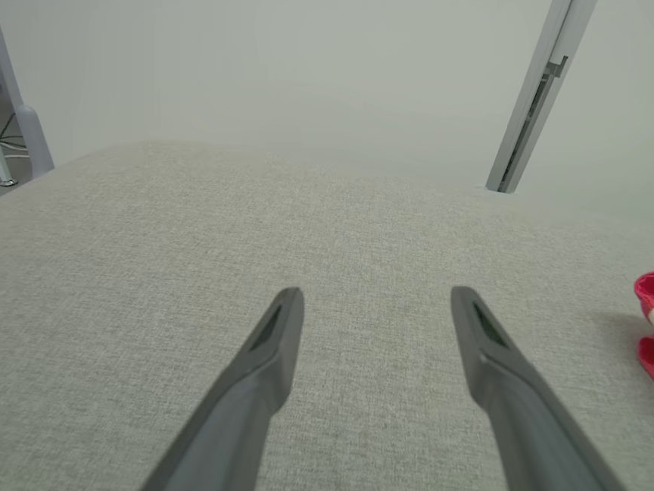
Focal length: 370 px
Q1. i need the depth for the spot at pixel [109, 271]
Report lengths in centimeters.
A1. 25.1 cm

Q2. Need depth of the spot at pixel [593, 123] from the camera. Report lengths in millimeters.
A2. 671 mm

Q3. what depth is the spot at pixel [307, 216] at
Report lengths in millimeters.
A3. 323 mm

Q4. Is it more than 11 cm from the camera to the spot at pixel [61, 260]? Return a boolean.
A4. true

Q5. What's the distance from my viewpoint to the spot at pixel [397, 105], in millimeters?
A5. 737 mm

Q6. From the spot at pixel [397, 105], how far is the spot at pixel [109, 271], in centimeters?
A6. 63.1 cm

